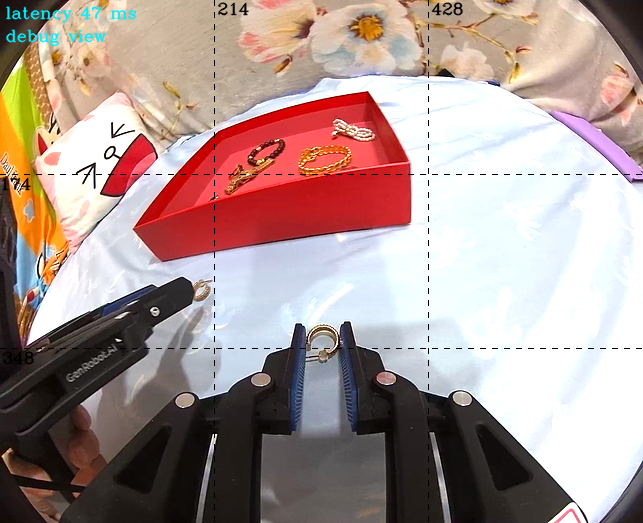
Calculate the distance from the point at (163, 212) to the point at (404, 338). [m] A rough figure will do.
0.26 m or so.
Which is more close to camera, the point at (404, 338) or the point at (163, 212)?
The closer one is the point at (404, 338).
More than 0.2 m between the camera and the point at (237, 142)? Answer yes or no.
Yes
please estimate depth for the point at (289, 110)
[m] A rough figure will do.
The point at (289, 110) sits about 0.31 m away.
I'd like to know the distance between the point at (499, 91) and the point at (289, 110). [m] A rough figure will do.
~0.40 m
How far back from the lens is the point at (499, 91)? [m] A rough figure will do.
Somewhere near 0.29 m.
